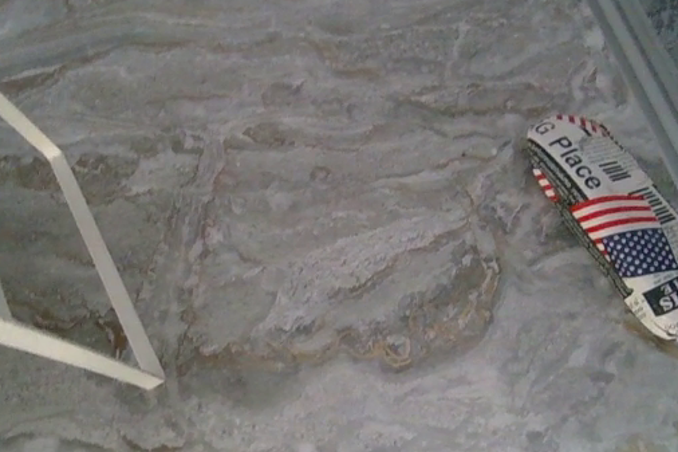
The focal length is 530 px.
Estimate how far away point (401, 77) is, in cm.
39.5
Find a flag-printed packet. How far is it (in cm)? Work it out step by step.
Pixel: (666, 275)
Opposite edges: (592, 254), (664, 200)
Size in the image = √((664 − 592)² + (254 − 200)²) = 90 px
Actual size ≈ 5.3 cm
Depth = focal length × actual size / size in the image = 530 × 5.3 / 90 = 31.2 cm
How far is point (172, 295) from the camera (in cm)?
35.6
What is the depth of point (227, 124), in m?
0.395
